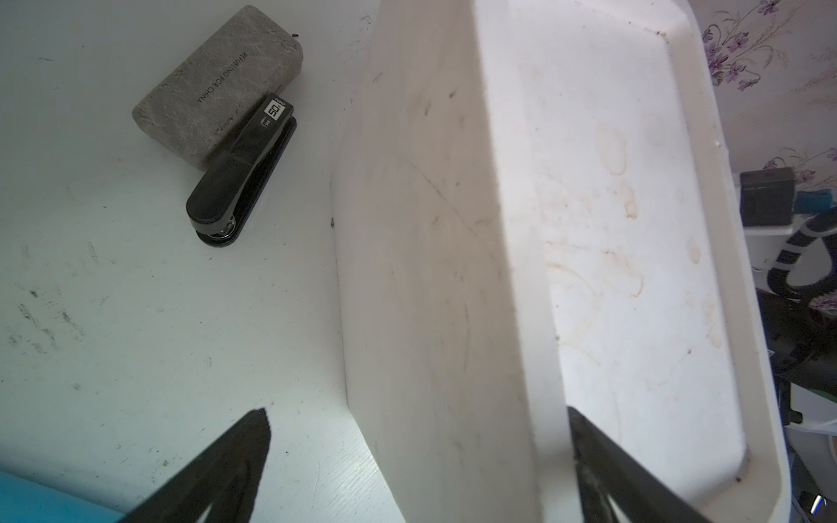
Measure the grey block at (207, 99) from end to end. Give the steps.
Physical span ≈ 16.1 cm
Opposite edges: (164, 145), (278, 25)
Span in pixels = √((278 - 164)² + (145 - 25)²) = 166 px
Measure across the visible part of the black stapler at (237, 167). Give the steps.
Physical span ≈ 5.2 cm
Opposite edges: (218, 157), (266, 183)
Span in pixels = √((266 - 218)² + (183 - 157)²) = 55 px
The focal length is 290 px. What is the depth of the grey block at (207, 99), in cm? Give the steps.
Distance from the camera = focal length · physical span / span in pixels = 290 · 16.1 / 166 = 28.1 cm
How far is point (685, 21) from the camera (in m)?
0.17
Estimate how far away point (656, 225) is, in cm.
15.4
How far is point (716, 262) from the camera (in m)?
0.17
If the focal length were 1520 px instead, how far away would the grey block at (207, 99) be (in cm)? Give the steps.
Distance from the camera = focal length · physical span / span in pixels = 1520 · 16.1 / 166 = 147.4 cm
